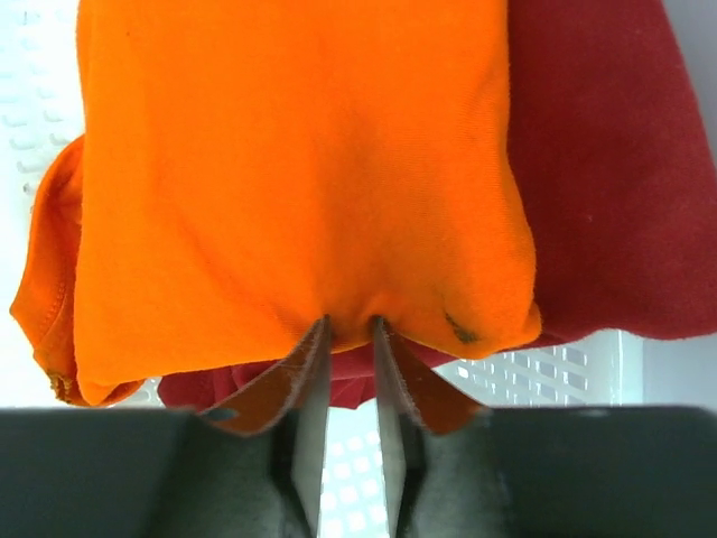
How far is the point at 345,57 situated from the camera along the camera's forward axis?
12.0 cm

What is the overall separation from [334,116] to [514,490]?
11.5cm

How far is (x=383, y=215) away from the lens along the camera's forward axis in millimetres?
127

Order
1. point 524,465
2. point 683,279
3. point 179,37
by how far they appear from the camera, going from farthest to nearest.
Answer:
point 179,37, point 683,279, point 524,465

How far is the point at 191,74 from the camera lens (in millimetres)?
136

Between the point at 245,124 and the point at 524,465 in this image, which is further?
the point at 245,124

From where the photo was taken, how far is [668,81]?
0.107 m

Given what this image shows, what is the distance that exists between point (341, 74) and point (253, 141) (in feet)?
0.111

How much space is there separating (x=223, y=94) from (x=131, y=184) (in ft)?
0.148

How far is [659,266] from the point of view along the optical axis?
10.9cm

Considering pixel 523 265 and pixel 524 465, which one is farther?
pixel 523 265

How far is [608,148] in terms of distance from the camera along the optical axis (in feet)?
0.365

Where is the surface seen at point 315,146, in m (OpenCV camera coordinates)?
(-0.012, -0.037, 0.131)

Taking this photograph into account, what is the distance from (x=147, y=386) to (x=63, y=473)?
8.00 inches

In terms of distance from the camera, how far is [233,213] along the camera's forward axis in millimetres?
142

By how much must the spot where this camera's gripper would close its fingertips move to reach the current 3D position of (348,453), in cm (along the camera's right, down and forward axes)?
(-0.2, 8.6, 10.5)

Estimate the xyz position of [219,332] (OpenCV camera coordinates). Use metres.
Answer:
(-0.047, 0.021, 0.151)

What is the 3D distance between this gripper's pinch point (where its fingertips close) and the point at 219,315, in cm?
4.5

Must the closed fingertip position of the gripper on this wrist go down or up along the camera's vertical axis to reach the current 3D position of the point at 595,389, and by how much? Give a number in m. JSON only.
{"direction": "down", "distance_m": 0.025}

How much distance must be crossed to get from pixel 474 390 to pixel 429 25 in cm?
17.4

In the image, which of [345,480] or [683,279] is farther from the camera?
[345,480]

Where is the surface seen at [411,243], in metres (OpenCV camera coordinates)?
(0.016, -0.007, 0.125)

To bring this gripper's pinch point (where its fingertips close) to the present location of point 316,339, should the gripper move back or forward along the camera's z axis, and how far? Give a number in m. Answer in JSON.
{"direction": "back", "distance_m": 0.025}

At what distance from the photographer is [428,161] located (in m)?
0.117

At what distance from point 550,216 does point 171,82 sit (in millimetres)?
123

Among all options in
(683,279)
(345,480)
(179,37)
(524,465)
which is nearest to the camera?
(524,465)

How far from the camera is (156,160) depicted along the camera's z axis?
14.5 centimetres
